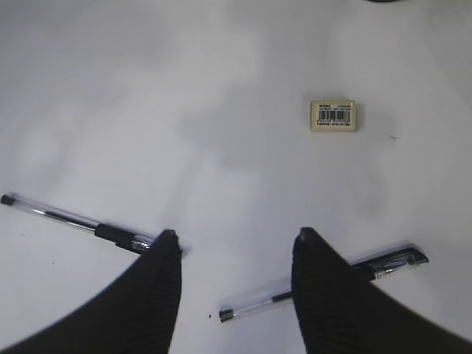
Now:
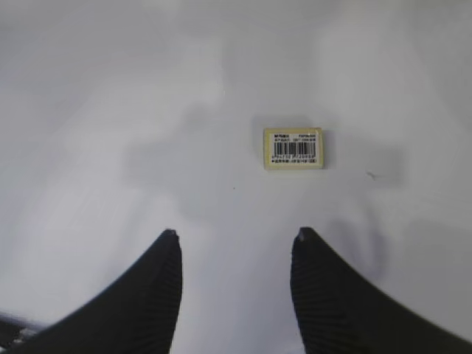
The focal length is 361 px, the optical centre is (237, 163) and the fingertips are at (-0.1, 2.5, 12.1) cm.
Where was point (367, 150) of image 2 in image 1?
[389, 118]
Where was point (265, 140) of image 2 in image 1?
[312, 109]
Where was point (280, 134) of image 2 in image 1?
[324, 104]
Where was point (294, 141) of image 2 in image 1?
[334, 109]
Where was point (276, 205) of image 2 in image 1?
[318, 157]
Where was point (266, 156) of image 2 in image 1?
[313, 120]
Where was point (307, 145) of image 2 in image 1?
[343, 113]
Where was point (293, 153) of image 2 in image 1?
[333, 118]
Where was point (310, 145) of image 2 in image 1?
[346, 113]
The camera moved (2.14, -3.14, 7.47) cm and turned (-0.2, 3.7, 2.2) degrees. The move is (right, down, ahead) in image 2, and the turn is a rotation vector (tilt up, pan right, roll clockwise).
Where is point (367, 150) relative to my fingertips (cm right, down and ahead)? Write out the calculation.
In image 1: (389, 118)
Lens distortion: small
Corrected for the turn = (389, 118) rotated by (0.2, -3.7, -2.2) degrees = (361, 113)
Parallax in y = 113 - 150 = -37 px
Pixels from centre = 113 - 163 = -50 px
Depth = (focal length * move down - pixels from centre * move ahead) / parallax = (361 * (-3.14) - (-50) * 7.47) / (-37) = (-1133.54 - (-373.5)) / (-37) = -760.04 / (-37) = 20.5 cm
Right of the camera = (x - centre x) * depth / focal length = (367 - 237) * 20.5 / 361 = 7.4 cm
Down from the camera = (y - centre y) * depth / focal length = (150 - 163) * 20.5 / 361 = -0.7 cm
Offset = (right, down, depth) - fingertips = (7.4, -0.7, 20.5) - (-0.1, 2.5, 12.1) = (7.5, -3.2, 8.4) cm
Between the fingers? no
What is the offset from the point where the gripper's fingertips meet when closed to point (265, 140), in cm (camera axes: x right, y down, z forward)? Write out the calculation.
In image 1: (312, 109)
Lens distortion: small
Corrected for the turn = (312, 109) rotated by (0.2, -3.7, -2.2) degrees = (286, 106)
Parallax in y = 106 - 140 = -34 px
Pixels from centre = 106 - 163 = -57 px
Depth = (focal length * move down - pixels from centre * move ahead) / parallax = (361 * (-3.14) - (-57) * 7.47) / (-34) = (-1133.54 - (-425.79)) / (-34) = -707.75 / (-34) = 20.8 cm
Right of the camera = (x - centre x) * depth / focal length = (265 - 237) * 20.8 / 361 = 1.6 cm
Down from the camera = (y - centre y) * depth / focal length = (140 - 163) * 20.8 / 361 = -1.3 cm
Offset = (right, down, depth) - fingertips = (1.6, -1.3, 20.8) - (-0.1, 2.5, 12.1) = (1.7, -3.8, 8.7) cm
Between the fingers? no
